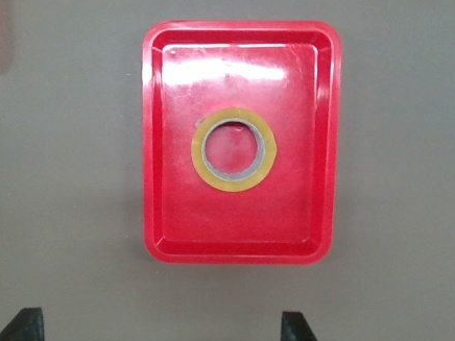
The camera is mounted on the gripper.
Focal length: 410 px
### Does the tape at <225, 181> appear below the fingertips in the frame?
No.

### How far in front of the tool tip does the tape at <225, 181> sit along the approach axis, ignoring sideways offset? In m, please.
To be level with the tape at <225, 181>, the gripper must still advance 0.374 meters.

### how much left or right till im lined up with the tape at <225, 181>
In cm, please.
Compared with the fingertips, the tape at <225, 181> sits off to the side by 5.8 centimeters right.

